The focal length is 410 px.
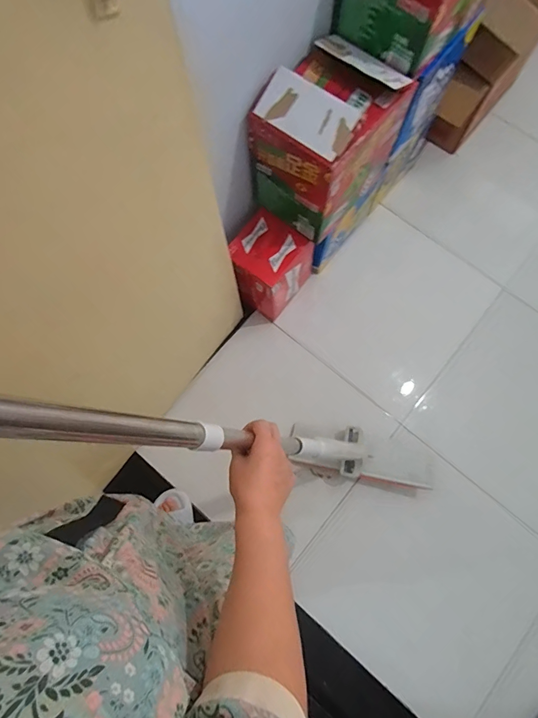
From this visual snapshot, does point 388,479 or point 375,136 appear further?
point 388,479

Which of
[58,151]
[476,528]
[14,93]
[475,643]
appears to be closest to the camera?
[14,93]

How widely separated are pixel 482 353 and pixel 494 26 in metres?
0.971

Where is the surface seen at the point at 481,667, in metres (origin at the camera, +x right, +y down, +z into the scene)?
(0.591, 0.860, 1.130)

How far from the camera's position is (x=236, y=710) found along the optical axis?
0.285 metres

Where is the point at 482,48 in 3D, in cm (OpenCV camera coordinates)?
(61.6, -89.5, 116.8)

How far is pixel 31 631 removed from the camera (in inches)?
8.74

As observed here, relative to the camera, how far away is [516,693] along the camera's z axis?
108.9 centimetres

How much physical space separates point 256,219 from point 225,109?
30.3 cm

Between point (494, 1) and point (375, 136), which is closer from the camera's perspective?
point (375, 136)

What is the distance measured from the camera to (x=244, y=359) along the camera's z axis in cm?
132.1

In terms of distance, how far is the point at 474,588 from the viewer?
1.252m

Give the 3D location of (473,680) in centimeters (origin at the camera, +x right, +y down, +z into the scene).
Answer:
(56.6, 88.9, 112.2)

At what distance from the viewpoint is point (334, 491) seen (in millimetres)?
1225

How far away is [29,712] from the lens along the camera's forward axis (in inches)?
7.57

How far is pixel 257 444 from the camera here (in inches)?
19.20

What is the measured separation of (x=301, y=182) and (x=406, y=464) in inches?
32.76

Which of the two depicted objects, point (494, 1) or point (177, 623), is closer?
point (177, 623)

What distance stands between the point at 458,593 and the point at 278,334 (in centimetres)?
98.3

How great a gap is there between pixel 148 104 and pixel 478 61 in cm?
113.7

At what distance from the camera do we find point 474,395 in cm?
150.1

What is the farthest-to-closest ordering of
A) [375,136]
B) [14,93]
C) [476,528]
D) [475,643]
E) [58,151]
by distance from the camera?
[476,528] > [475,643] > [375,136] > [58,151] > [14,93]

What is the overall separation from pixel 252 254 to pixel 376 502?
81.3 cm
